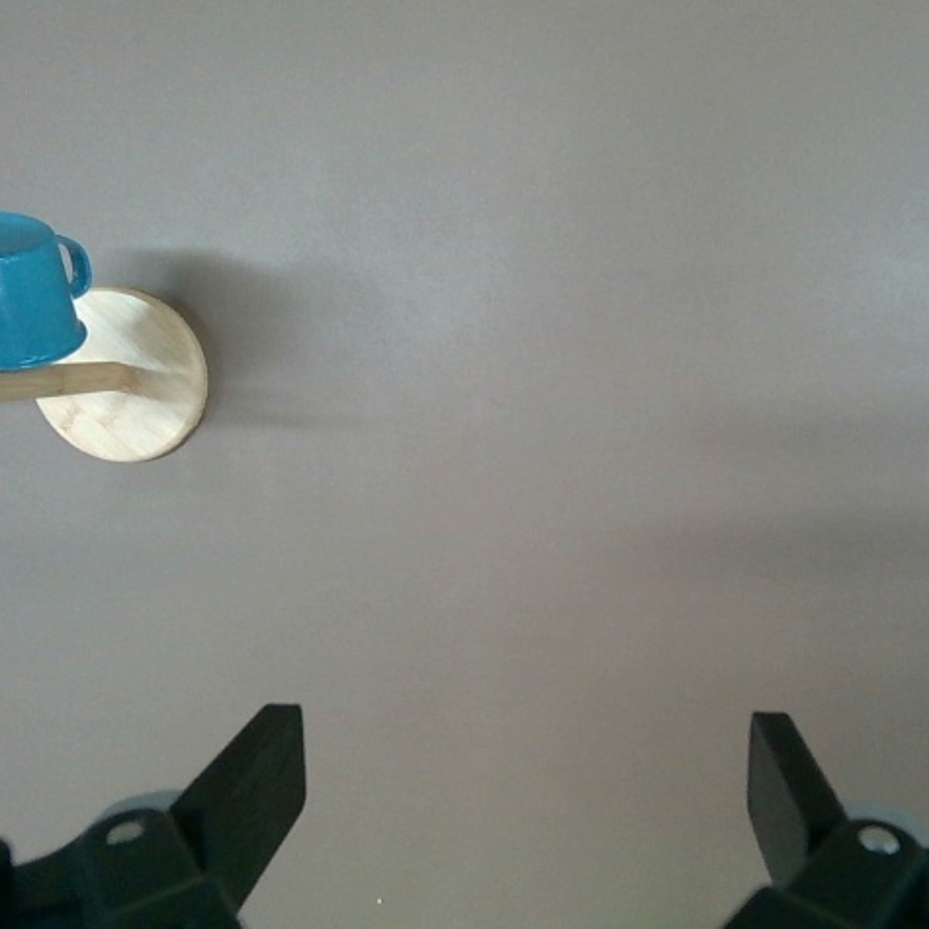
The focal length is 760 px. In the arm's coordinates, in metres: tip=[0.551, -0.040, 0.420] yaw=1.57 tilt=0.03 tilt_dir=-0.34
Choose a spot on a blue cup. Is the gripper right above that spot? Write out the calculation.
Blue cup: at (10, 317)
Going straight down, the gripper lands at: (568, 483)
Gap right in the picture ≈ -0.308 m
Gap up in the picture ≈ 0.123 m
Picture right, in the arm's axes = (cos(yaw), sin(yaw)) = (cos(1.57), sin(1.57)) = (0.001, 1.000)
Picture up, in the arm's axes = (-sin(yaw), cos(yaw)) = (-1.000, 0.001)
Move = gap right * picture right + gap up * picture up = -0.308 * (0.001, 1.000) + 0.123 * (-1.000, 0.001) = (-0.123, -0.308) m
Target = tip + move = (0.551, -0.040) + (-0.123, -0.308) = (0.428, -0.348) m
Length of the move = sqrt((-0.123)^2 + (-0.308)^2) = 0.332 m
Lined up (within 0.02 m)? 0.332 >= 0.02, so no
